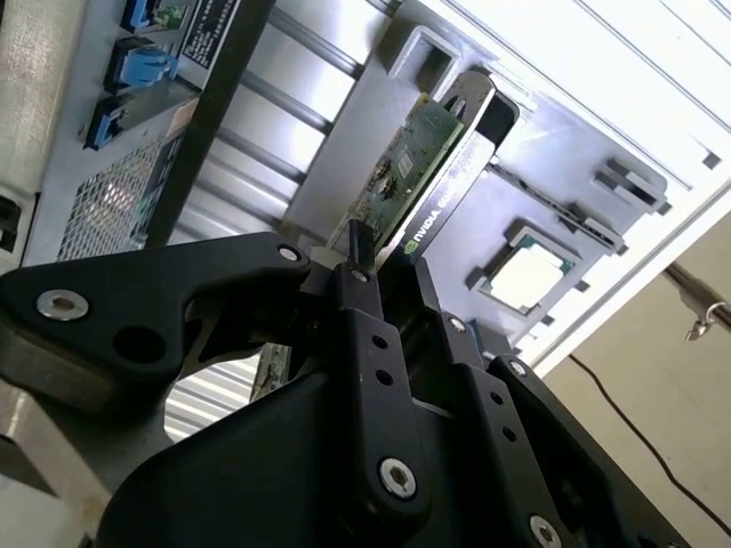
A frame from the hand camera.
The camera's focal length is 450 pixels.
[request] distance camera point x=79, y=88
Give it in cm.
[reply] 12.6 cm
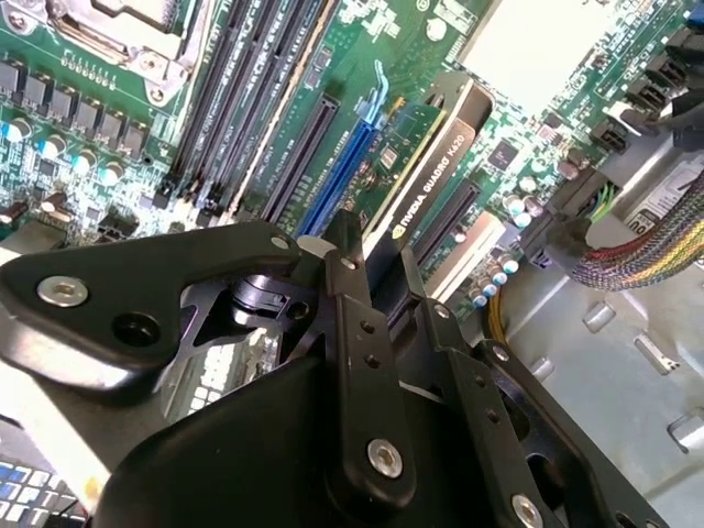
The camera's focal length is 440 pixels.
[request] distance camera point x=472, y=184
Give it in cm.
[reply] 21.4 cm
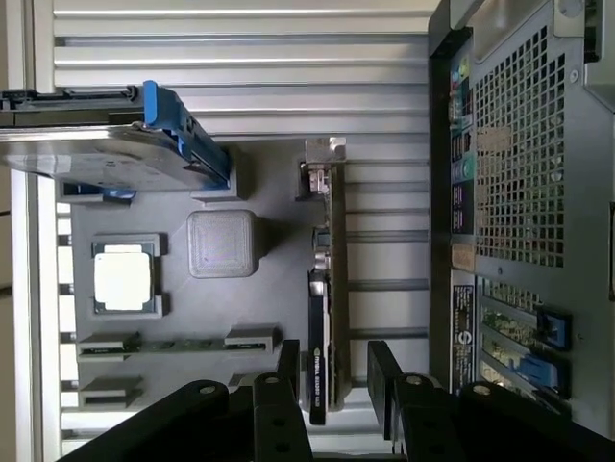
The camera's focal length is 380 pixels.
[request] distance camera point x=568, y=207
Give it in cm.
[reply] 15.7 cm
